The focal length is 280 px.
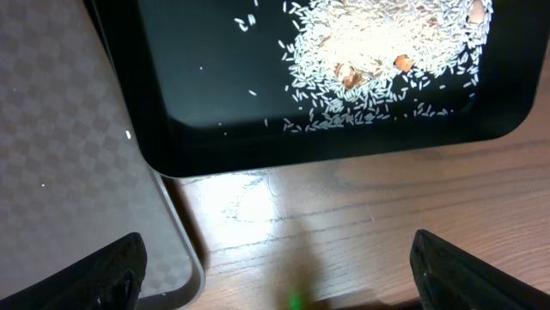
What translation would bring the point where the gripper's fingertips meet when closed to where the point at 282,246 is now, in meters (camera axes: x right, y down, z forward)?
(0.010, 0.057, 0.180)

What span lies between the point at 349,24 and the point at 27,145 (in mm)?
272

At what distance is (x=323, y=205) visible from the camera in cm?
26.0

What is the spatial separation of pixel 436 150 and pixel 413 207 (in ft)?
0.195

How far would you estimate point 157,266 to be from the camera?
0.275 meters

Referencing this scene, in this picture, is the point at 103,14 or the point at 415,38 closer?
the point at 103,14

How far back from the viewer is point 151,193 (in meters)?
0.246

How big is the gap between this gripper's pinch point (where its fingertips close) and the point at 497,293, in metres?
0.060

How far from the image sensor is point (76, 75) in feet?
0.681

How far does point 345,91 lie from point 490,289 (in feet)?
0.578

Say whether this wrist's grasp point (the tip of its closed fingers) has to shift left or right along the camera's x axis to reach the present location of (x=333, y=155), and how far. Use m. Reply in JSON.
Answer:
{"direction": "right", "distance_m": 0.045}

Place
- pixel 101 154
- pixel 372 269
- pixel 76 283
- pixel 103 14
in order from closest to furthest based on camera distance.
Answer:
pixel 76 283 → pixel 103 14 → pixel 101 154 → pixel 372 269

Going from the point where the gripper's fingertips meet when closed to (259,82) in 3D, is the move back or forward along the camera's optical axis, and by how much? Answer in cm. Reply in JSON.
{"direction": "forward", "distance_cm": 12.0}

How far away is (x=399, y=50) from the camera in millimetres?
208

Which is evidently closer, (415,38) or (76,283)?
(76,283)

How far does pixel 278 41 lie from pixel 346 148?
0.094 metres

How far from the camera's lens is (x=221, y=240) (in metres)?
0.270

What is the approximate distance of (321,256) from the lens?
28.1cm

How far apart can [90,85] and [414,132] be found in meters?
0.253

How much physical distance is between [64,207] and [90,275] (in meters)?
0.229

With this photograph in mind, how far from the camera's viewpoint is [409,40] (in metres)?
0.206

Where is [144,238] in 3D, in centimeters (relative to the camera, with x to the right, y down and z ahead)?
(-12.1, 8.1, 26.3)

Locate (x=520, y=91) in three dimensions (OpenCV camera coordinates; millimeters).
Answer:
(174, -43, 194)

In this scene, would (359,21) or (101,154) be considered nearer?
(359,21)

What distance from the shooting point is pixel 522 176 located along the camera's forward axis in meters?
0.257

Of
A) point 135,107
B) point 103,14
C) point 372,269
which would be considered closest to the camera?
point 103,14

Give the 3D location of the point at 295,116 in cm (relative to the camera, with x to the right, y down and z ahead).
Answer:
(1.8, -3.0, 22.6)
